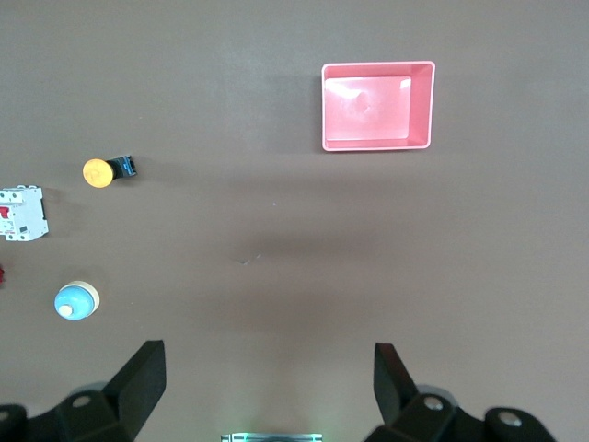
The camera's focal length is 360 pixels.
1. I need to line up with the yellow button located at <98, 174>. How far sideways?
Approximately 251 millimetres to the left.
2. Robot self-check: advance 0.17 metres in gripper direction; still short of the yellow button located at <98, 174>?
Yes
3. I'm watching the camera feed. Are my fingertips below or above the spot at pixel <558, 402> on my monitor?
In the image, the fingertips are above the spot at pixel <558, 402>.
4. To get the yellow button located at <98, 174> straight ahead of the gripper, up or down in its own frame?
The gripper should go up.
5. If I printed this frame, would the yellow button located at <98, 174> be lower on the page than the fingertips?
No.
